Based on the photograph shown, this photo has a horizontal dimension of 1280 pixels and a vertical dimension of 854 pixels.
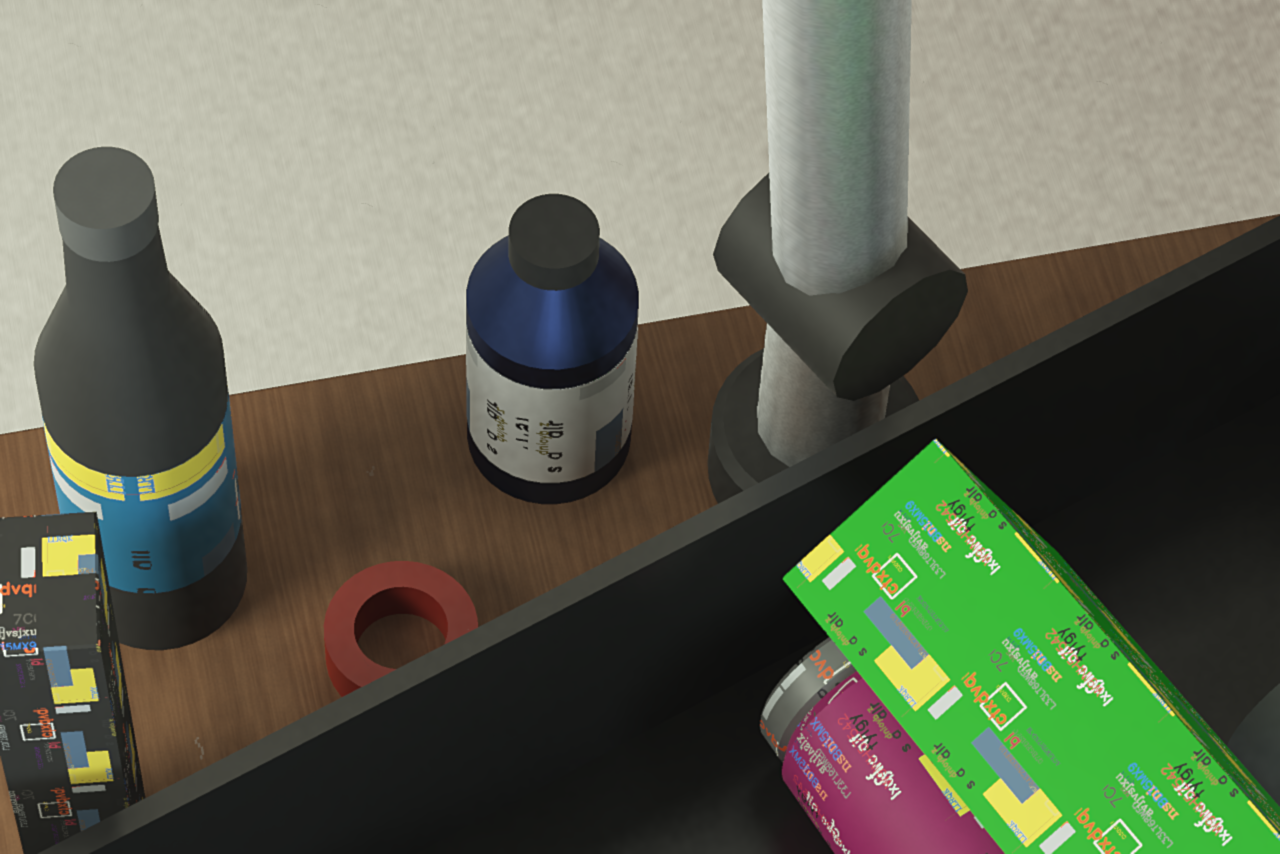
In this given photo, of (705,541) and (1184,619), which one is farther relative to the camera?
(1184,619)

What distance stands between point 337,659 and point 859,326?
0.715ft

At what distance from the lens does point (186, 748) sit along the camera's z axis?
1296 millimetres

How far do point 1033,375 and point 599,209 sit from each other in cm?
110.4

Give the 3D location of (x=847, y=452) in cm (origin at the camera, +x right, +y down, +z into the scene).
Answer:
(6.6, 0.8, 122.5)

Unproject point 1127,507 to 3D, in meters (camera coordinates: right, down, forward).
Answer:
(0.172, 0.028, 1.355)

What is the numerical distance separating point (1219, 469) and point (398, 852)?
1.073 ft

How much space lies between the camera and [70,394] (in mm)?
1194

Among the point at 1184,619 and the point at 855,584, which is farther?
the point at 1184,619

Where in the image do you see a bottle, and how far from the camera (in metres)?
(551, 355), 1.275 metres

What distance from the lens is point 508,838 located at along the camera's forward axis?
4.195 feet

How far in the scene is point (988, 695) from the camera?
43.34 inches

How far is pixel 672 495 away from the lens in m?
1.355

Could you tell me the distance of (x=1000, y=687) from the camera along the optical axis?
110.0 centimetres

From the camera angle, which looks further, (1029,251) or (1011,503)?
(1029,251)

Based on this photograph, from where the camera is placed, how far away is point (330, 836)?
4.026ft

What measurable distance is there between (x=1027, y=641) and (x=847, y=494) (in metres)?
0.153

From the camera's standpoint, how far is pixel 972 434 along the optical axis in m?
1.261
